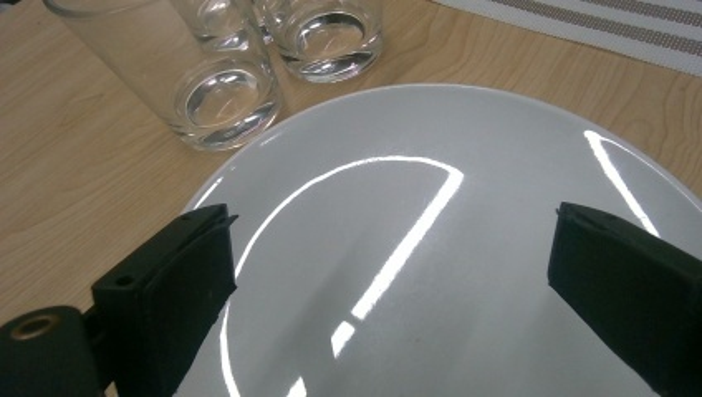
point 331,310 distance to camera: 13.5 cm
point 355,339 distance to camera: 12.9 cm
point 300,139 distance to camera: 16.2 cm
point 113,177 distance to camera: 19.5 cm
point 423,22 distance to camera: 22.3 cm
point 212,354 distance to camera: 13.0 cm
